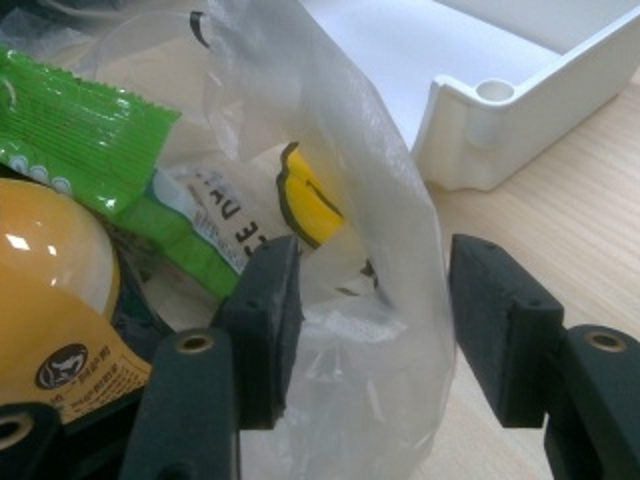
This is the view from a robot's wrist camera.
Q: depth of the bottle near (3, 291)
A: Approx. 8.8 cm.
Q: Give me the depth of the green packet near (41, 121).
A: Approx. 11.8 cm.
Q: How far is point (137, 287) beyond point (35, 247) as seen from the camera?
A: Approx. 3.6 cm.
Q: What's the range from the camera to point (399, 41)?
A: Approx. 35.8 cm.
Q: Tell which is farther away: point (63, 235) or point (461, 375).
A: Point (461, 375).
